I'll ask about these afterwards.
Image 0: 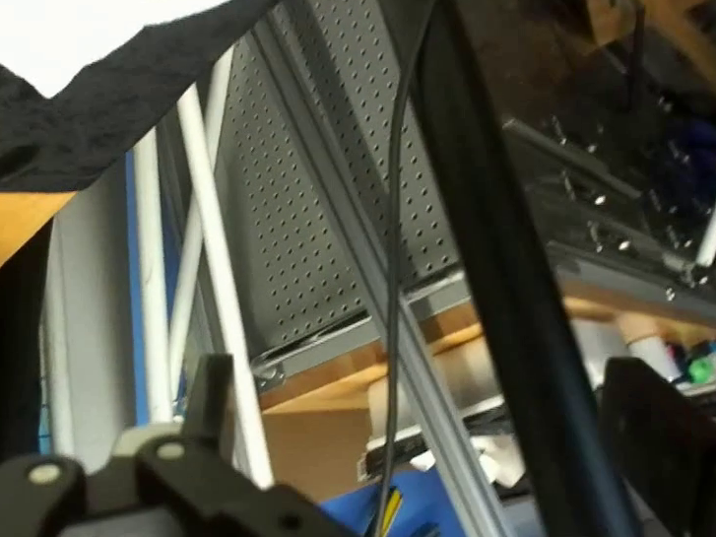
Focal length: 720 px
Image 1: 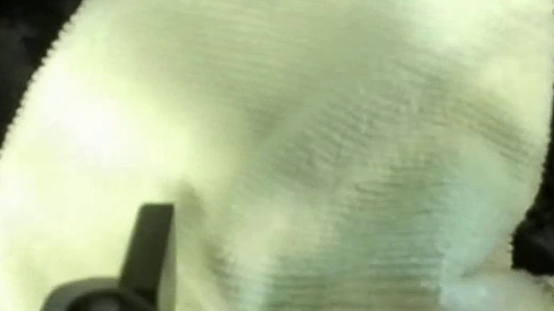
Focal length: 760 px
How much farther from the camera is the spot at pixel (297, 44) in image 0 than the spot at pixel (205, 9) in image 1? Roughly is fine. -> 0.91 m
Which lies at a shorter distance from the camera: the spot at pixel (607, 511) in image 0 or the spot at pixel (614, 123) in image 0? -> the spot at pixel (607, 511) in image 0
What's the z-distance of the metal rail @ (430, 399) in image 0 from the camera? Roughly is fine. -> 0.86 m
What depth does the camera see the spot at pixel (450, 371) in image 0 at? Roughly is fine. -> 0.92 m
